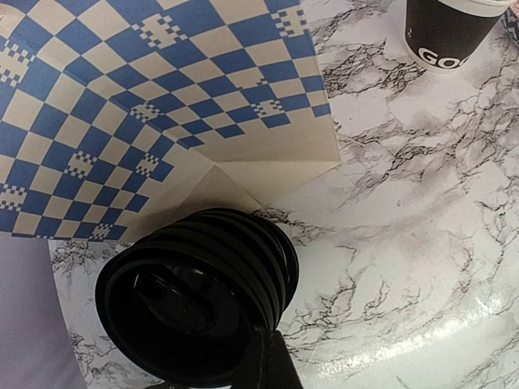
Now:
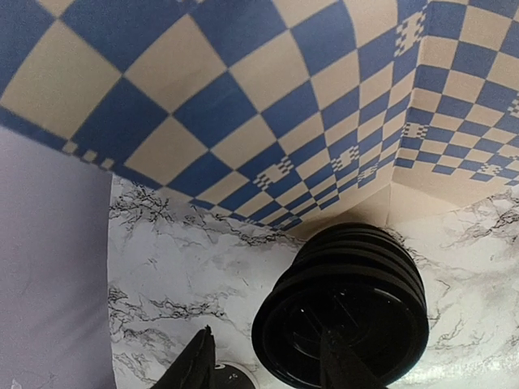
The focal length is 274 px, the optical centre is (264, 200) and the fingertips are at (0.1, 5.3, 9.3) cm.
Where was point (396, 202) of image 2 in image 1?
[245, 180]
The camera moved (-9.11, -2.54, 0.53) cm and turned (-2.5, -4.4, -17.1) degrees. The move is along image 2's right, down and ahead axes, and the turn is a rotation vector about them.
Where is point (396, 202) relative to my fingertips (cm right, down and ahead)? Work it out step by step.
Match in image 1: (245, 180)
Lens distortion: too large to triangulate
Depth ~ 19.2 cm
Right of the camera ~ 10.0 cm
Down from the camera ~ 0.2 cm
Offset = (right, down, depth) - fingertips = (10.0, 0.2, 19.2) - (0.1, 5.3, 9.3) = (9.9, -5.1, 9.9) cm
Between the fingers? no
